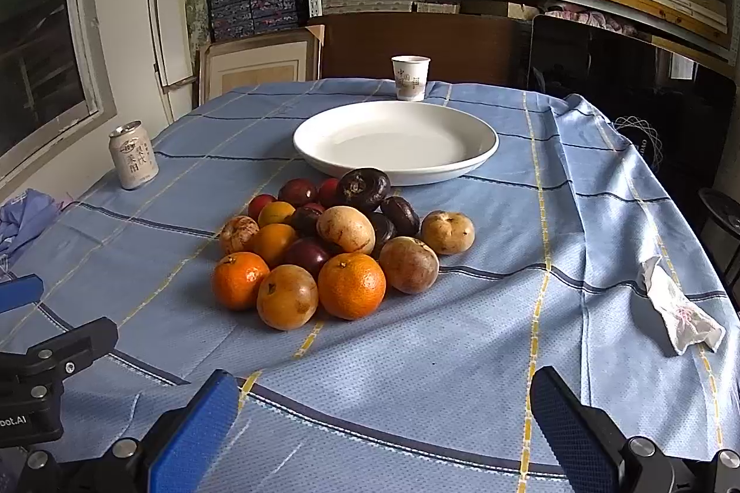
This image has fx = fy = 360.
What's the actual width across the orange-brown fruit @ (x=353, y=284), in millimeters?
45 millimeters
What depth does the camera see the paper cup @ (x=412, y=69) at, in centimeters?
59.5 centimeters
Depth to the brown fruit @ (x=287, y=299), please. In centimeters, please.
22.6 centimeters
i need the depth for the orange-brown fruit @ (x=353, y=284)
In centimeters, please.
23.2 centimeters
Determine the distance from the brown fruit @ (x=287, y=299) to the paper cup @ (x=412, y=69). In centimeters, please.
54.8 centimeters
